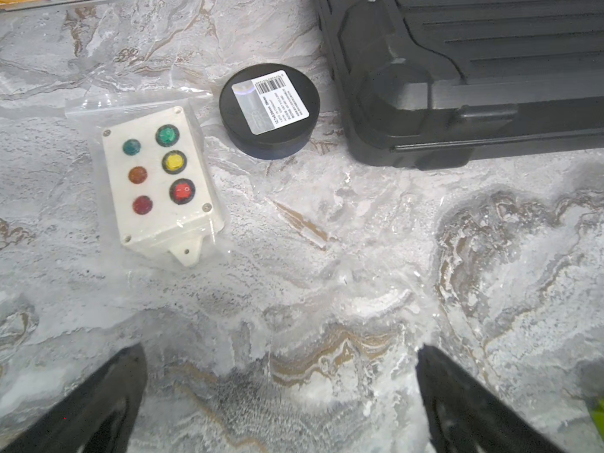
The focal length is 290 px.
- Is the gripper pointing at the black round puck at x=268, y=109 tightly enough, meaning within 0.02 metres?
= no
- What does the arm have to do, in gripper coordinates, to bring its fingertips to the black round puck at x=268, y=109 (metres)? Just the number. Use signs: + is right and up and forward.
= [-0.010, 0.044, 0.178]
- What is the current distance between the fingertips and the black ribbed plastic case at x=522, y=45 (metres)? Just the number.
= 0.233
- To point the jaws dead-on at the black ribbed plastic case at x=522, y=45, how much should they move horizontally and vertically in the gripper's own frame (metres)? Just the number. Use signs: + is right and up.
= [0.157, 0.087]
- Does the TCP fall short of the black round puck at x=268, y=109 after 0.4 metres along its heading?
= no
